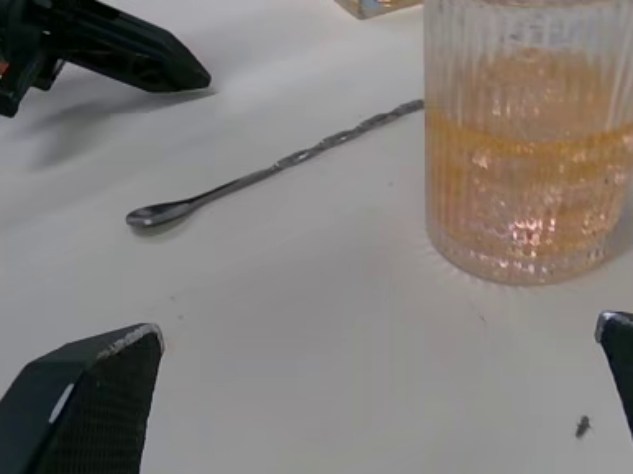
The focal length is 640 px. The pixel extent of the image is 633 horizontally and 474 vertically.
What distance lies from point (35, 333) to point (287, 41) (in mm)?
230

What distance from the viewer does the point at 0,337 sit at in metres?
0.219

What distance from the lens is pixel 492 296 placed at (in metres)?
0.211

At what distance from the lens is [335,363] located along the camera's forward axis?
196 mm

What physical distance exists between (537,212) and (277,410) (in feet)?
0.330

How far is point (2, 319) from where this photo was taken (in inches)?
8.89

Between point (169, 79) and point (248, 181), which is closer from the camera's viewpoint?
point (248, 181)

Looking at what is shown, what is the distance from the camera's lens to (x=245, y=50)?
376mm

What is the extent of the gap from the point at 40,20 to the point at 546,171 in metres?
0.230

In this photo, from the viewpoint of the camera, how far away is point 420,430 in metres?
0.173

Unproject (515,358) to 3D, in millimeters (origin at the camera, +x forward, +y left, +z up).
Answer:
(189, -59, -36)

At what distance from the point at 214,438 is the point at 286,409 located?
22 mm

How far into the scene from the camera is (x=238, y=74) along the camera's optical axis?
35.3 centimetres

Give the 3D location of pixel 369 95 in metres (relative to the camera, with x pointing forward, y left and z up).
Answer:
(0.320, -0.026, 0.068)

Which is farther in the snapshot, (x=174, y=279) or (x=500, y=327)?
(x=174, y=279)

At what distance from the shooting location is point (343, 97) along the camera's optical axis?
0.322 meters

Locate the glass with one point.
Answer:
(543, 115)
